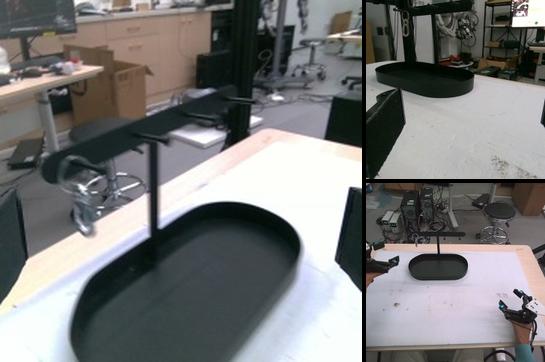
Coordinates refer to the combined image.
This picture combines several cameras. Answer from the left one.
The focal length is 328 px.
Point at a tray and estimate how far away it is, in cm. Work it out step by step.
Location: (190, 301)
Edge pixels: (89, 281), (291, 281)
Apparent size = 291 - 89 = 202 px
Real size: about 21.0 cm
Distance from the camera = focal length * real size / apparent size = 328 * 21.0 / 202 = 34.1 cm
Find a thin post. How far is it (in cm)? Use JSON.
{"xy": [153, 204], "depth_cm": 35.6}
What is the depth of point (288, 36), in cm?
391.6
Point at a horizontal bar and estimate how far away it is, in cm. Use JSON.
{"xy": [145, 131], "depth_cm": 29.3}
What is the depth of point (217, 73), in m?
3.278
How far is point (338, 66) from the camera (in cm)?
450.6
